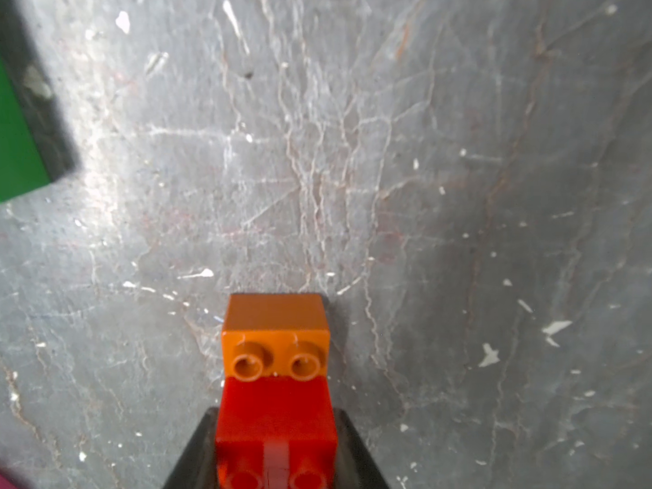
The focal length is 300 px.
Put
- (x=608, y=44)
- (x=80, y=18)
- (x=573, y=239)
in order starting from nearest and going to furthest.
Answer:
(x=80, y=18) < (x=608, y=44) < (x=573, y=239)

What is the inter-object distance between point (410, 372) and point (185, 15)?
0.13 meters

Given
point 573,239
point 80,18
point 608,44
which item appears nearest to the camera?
point 80,18

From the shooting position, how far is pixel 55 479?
0.406ft

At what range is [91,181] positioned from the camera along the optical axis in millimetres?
78

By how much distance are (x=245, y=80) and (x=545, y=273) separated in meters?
0.11

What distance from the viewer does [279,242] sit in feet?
0.31

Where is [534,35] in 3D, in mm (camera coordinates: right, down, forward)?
(50, -48, 85)

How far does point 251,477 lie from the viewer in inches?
3.06

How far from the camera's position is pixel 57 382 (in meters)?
0.10

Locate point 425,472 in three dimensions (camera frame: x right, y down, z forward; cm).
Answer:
(4.7, 10.3, 15.3)

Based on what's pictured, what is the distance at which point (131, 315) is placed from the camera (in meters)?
0.10

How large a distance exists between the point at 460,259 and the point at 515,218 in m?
0.02

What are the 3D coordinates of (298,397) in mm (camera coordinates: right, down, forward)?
(-9, 42, 88)

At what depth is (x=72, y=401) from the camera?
0.352 feet

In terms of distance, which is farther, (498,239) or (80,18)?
(498,239)

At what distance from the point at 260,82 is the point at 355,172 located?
34 millimetres

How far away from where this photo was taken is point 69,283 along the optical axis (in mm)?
89

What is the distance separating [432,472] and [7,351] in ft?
0.62

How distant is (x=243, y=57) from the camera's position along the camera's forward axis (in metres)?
0.07

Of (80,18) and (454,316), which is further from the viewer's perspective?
(454,316)

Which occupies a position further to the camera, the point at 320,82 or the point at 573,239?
the point at 573,239

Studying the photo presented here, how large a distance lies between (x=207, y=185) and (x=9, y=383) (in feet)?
0.37
